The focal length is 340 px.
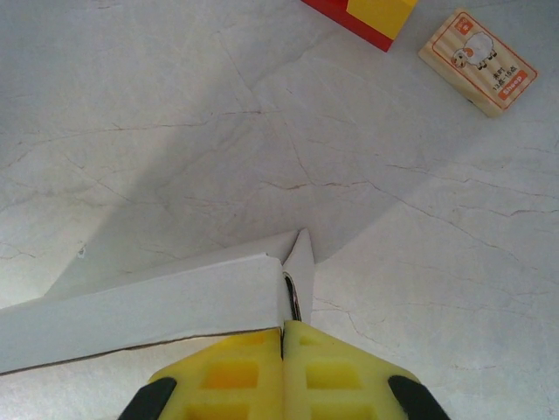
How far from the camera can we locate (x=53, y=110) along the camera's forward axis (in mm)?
237

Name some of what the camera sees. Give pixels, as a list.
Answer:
- box [149,306]

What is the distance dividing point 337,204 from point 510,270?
4.58 inches

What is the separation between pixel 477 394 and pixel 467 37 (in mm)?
222

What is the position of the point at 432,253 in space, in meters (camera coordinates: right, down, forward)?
(0.101, 0.027, 0.219)

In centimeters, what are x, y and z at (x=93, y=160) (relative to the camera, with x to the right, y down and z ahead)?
(-12.6, -3.5, 23.7)

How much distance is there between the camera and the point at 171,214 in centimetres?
23.5

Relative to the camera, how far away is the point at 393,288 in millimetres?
223

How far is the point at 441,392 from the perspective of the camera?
8.89 inches

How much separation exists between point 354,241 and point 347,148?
0.196ft

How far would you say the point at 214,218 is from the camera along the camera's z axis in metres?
0.232

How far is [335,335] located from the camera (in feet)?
0.755

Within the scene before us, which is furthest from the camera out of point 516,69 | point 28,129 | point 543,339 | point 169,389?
point 28,129

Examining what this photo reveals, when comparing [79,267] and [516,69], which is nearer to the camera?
[516,69]

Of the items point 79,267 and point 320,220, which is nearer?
point 320,220

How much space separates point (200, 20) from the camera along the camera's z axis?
22.1 cm

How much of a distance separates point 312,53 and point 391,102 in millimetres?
59

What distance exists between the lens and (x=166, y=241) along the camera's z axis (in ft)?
0.777
